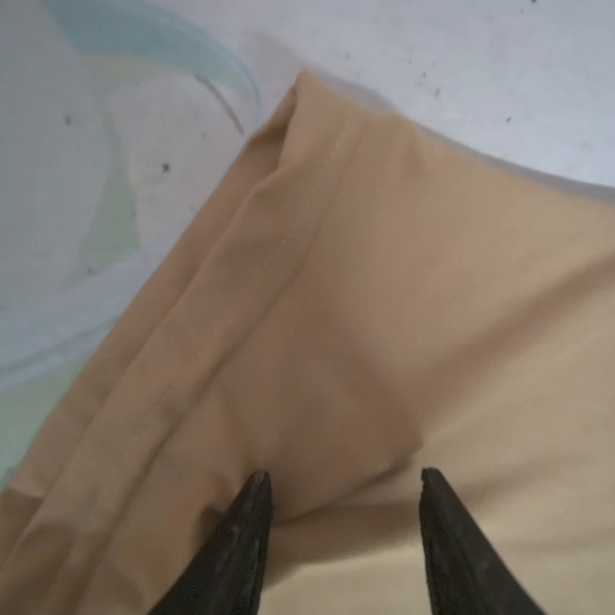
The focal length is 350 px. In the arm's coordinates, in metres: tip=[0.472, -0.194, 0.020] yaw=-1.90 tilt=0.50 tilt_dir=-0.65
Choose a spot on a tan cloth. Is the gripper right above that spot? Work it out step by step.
Tan cloth: pixel (395, 310)
Where the gripper would land: (341, 485)
Error right in the image ≈ 0.016 m
Error up in the image ≈ 0.047 m
Image right, in the arm's axes = (cos(yaw), sin(yaw)) = (cos(-1.90), sin(-1.90)) = (-0.323, -0.946)
Image up, in the arm's axes = (-sin(yaw), cos(yaw)) = (0.946, -0.323)
Move = error right × image right + error up × image up = 0.016 × (-0.323, -0.946) + 0.047 × (0.946, -0.323) = (0.039, -0.030) m
New position = tip + move = (0.472, -0.194) + (0.039, -0.030) = (0.511, -0.224) m
Length of the move = √(0.039² + (-0.030)²) = 0.049 m
Lined up (within 0.02 m)? 0.049 ≥ 0.02, so no
